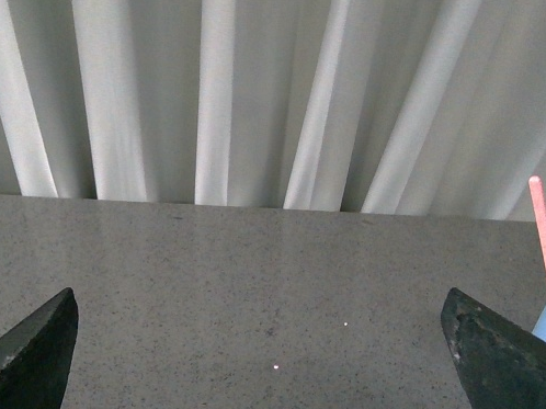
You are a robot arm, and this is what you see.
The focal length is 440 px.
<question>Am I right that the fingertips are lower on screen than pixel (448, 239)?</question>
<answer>yes</answer>
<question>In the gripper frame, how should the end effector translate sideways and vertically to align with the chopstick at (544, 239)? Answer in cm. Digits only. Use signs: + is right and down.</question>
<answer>[+22.1, +9.8]</answer>
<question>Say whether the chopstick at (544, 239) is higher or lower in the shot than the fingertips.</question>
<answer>higher</answer>
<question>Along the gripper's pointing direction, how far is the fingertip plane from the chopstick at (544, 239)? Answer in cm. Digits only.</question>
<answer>17.4</answer>
